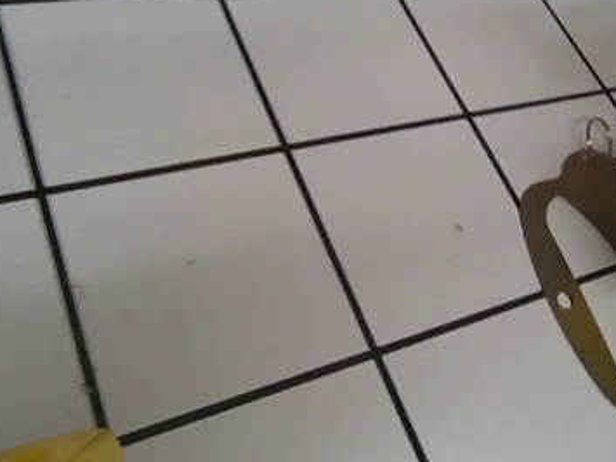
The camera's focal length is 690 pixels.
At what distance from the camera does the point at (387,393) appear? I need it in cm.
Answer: about 26.1 centimetres
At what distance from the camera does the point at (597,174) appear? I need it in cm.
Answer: about 34.2 centimetres
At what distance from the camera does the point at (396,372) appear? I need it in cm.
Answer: about 26.6 centimetres
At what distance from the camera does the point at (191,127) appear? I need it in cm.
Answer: about 30.4 centimetres
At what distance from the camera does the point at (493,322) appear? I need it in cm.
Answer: about 28.7 centimetres
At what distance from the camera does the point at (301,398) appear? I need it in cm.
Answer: about 25.4 centimetres
